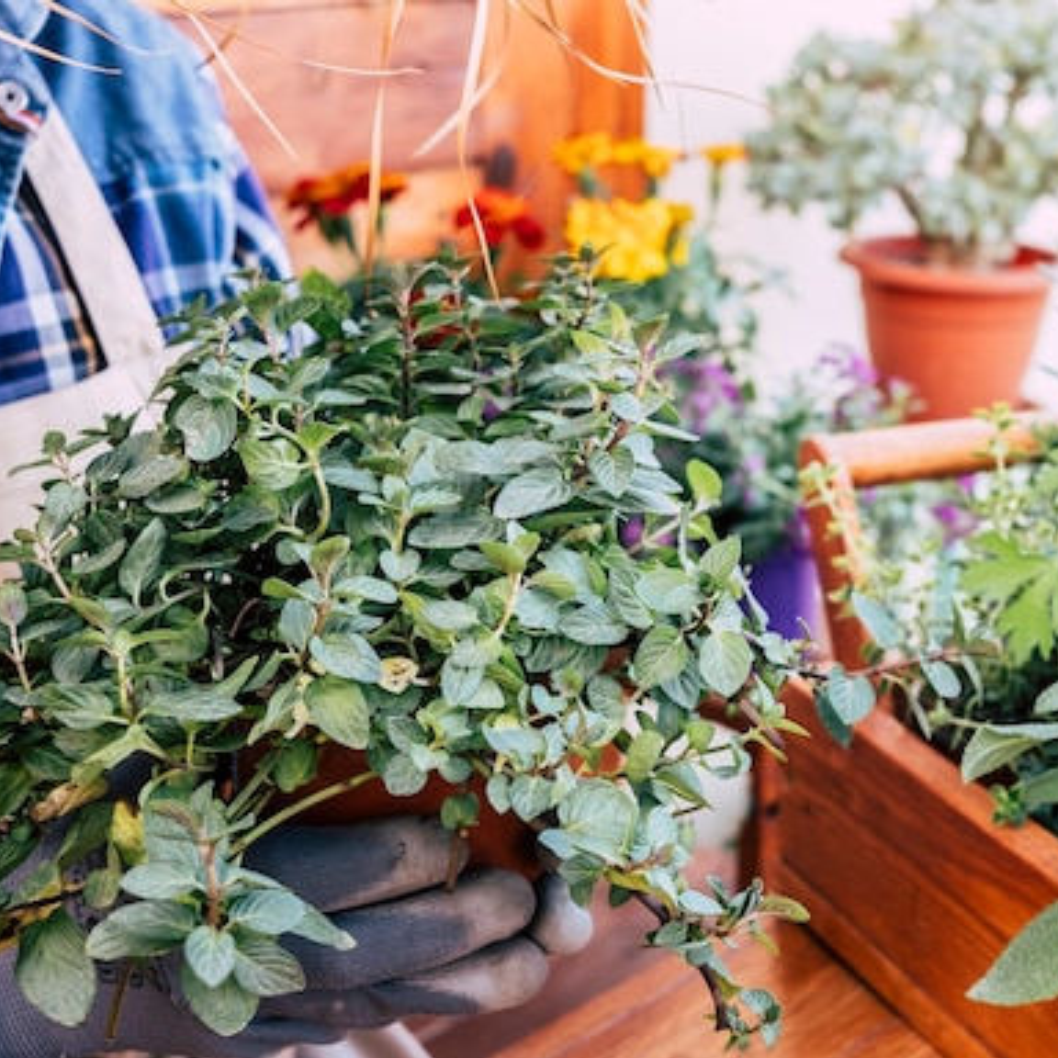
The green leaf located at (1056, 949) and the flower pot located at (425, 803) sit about 19.3 cm from each other.
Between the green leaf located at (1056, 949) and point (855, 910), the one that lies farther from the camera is point (855, 910).
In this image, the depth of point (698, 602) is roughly 63.0 cm.
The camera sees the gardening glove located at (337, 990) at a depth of 68.9 cm.
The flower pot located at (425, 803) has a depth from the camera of 67.6 cm.
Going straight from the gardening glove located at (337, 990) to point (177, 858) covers 12.5 cm.
